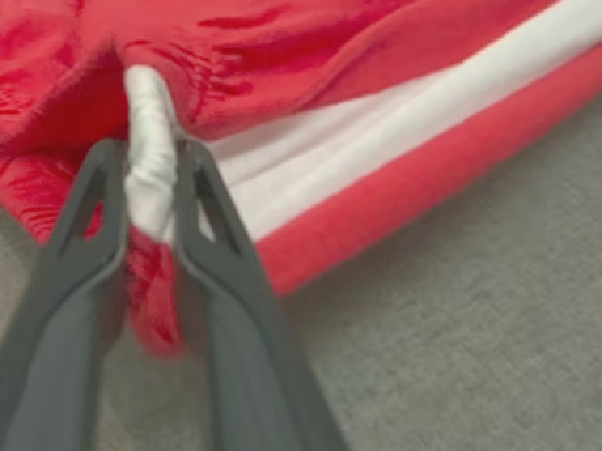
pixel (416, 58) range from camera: 17 centimetres
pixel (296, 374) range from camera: 7 centimetres
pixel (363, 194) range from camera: 15 centimetres
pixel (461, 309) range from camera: 19 centimetres
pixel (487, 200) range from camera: 22 centimetres
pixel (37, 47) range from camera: 17 centimetres
